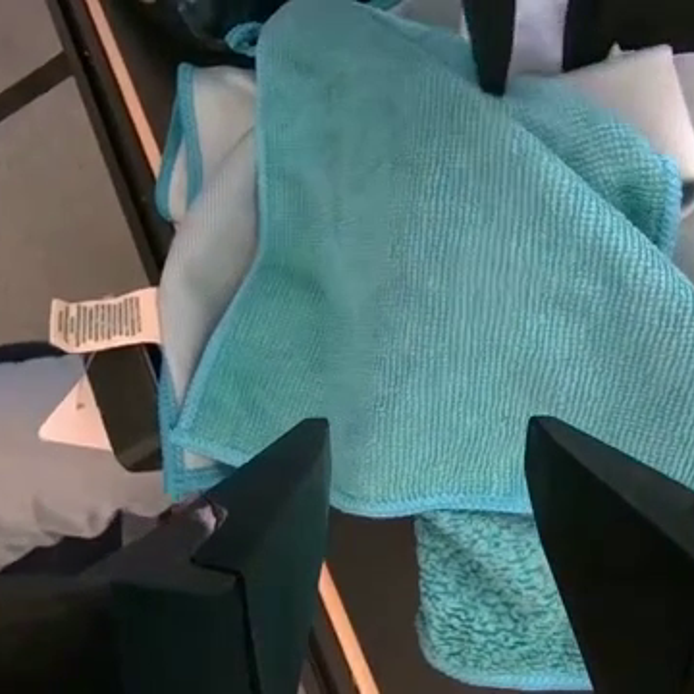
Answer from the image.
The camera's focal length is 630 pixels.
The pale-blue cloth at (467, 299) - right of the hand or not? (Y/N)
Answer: Y
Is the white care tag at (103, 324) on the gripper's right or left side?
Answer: For the white care tag at (103, 324), it's left.
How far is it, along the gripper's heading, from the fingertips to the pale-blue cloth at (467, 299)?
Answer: Close to 3.0 in.
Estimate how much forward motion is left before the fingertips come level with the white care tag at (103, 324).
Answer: That'd be 3.8 in.
